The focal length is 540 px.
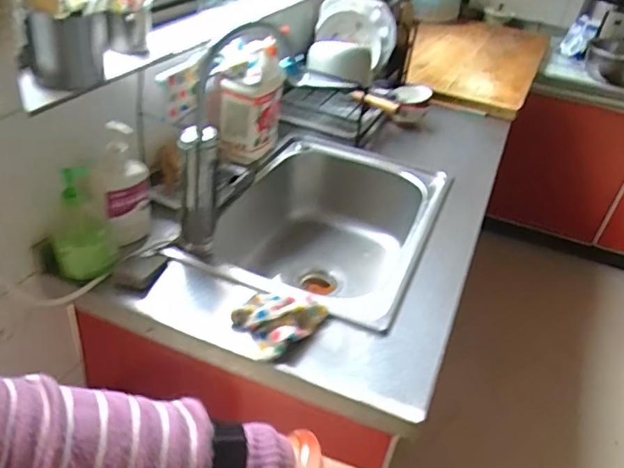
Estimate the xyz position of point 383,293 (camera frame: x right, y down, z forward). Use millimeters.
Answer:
(108, 90, 810)

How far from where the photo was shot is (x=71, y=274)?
0.764 metres

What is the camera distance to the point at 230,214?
0.944 meters

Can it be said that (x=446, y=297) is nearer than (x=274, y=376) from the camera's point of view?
No

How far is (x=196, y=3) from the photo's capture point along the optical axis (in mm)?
1057

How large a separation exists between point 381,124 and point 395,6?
0.257 metres

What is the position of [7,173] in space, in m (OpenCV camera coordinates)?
(-0.391, -0.078, 0.687)

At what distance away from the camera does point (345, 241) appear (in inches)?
47.29

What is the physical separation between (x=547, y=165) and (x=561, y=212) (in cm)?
18.8

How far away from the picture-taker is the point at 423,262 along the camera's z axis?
88.0 cm

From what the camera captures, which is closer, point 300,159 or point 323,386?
point 323,386

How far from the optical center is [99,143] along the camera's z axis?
2.466ft

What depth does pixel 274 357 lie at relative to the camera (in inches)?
27.65

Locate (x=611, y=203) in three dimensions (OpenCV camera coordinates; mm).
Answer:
(975, -99, 1745)

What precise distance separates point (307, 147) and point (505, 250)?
1.045 metres

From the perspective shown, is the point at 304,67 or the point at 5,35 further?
the point at 304,67

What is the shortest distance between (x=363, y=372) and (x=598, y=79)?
4.179 feet

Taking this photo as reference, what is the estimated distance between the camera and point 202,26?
1.121m

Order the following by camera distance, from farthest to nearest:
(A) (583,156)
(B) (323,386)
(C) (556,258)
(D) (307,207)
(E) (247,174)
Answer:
1. (C) (556,258)
2. (A) (583,156)
3. (D) (307,207)
4. (E) (247,174)
5. (B) (323,386)

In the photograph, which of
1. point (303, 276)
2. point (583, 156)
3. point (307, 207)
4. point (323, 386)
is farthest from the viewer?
point (583, 156)

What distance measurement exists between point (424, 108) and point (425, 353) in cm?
71.4

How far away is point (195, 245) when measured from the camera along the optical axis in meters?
0.853

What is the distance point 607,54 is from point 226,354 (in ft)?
4.739
